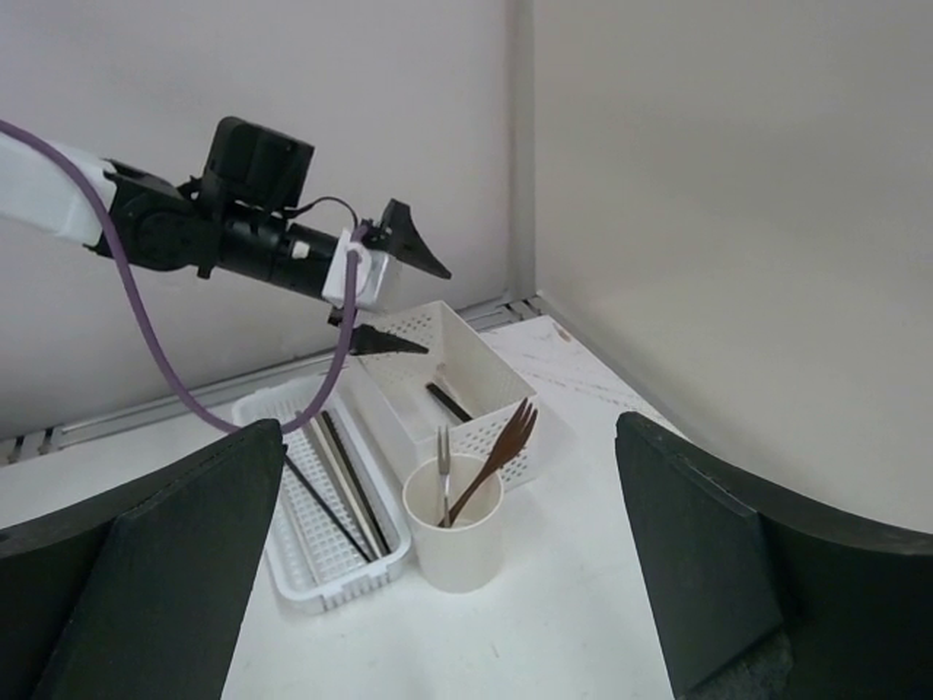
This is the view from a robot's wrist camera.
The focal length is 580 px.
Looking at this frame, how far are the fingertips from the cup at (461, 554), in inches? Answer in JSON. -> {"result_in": 12.0}
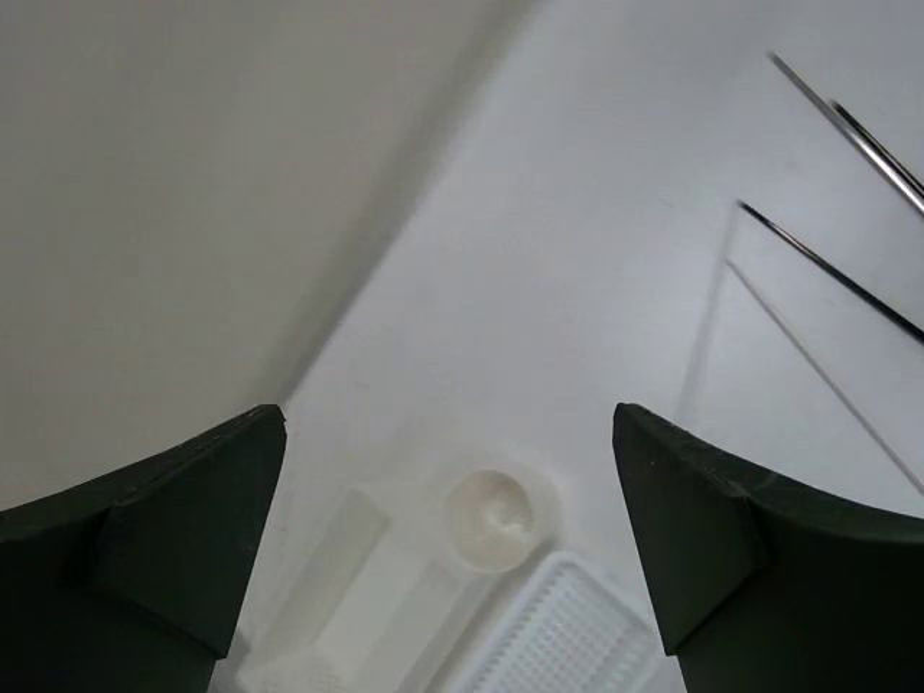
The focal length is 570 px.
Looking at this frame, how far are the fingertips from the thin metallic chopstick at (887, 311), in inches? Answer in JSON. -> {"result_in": 15.7}
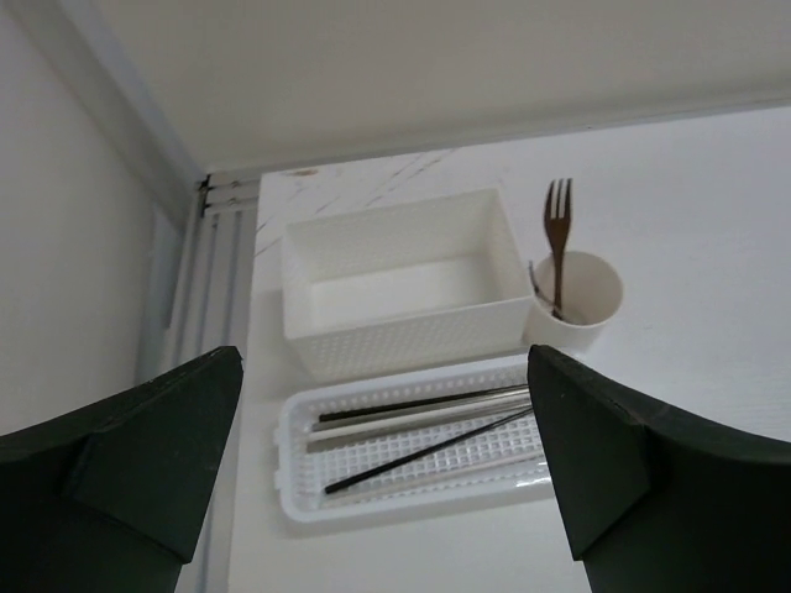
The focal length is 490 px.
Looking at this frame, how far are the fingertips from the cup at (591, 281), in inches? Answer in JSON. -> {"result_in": 13.0}
